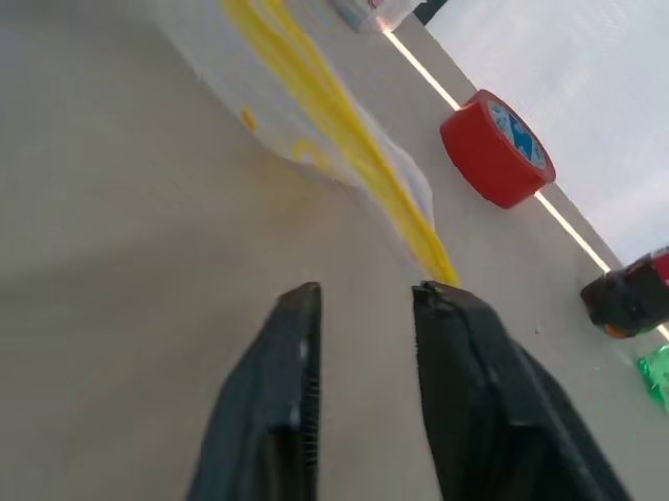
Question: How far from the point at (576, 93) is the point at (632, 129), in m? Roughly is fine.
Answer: 0.10 m or so.

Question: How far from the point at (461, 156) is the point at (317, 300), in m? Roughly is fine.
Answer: 0.32 m or so.

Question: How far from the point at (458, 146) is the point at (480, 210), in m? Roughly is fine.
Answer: 0.06 m or so.

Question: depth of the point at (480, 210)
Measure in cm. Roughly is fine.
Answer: Somewhere near 35 cm.

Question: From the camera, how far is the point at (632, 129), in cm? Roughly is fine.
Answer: Around 60 cm.

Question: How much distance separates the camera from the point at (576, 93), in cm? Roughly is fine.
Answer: I'd estimate 63 cm.

